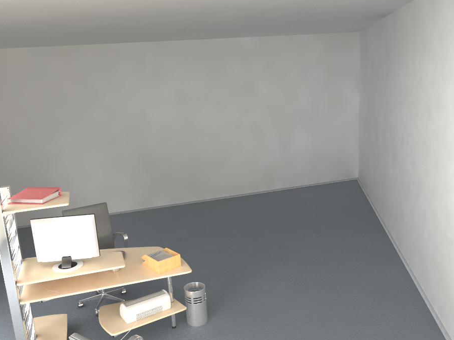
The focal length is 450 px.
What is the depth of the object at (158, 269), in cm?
399.6
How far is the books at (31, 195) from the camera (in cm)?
359.6
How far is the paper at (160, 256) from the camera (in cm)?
398.8
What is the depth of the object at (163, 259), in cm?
398.3
